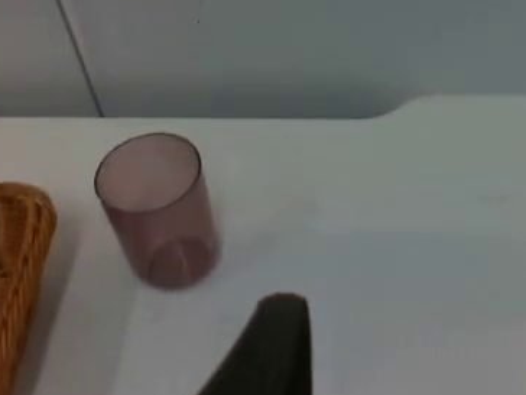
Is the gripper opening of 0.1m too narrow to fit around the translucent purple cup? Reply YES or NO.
NO
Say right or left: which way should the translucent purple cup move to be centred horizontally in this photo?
right
